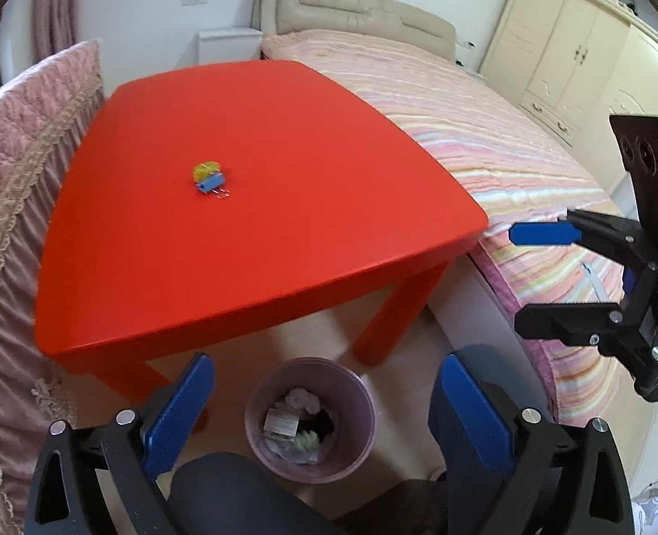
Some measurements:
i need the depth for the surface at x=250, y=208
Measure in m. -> 0.254m
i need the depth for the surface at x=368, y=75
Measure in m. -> 0.893m
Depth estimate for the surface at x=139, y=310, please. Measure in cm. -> 17.4cm
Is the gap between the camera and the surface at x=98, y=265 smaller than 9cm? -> No
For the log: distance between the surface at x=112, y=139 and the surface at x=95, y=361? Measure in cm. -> 34.1cm
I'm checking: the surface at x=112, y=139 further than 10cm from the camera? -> Yes
